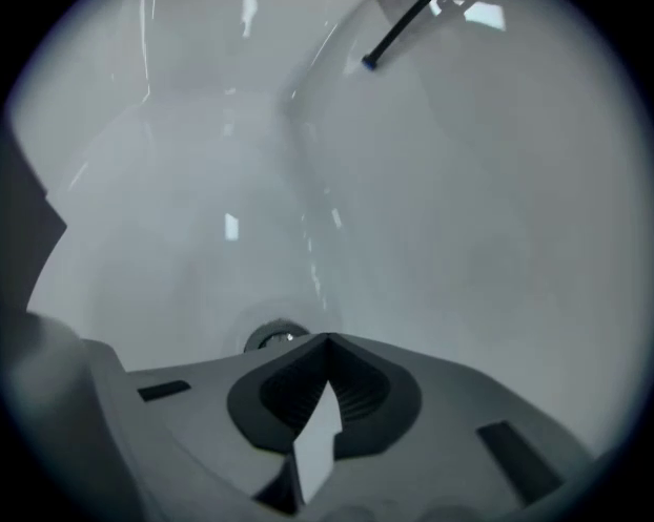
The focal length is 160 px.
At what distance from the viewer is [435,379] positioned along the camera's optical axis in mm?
45

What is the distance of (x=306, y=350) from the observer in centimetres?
7.9

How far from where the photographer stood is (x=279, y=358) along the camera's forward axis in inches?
2.62

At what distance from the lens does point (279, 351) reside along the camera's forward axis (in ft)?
0.244

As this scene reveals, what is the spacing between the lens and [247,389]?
1.70 inches

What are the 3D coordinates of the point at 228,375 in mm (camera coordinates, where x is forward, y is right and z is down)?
(47, -37, 44)

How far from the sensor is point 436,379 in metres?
0.045

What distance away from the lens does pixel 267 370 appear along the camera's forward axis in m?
0.056

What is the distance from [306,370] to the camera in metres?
0.074

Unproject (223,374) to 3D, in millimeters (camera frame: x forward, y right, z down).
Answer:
(47, -40, 44)

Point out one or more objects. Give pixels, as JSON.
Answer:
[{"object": "black spout", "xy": [397, 33]}, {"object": "chrome round drain stopper", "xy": [272, 337]}]
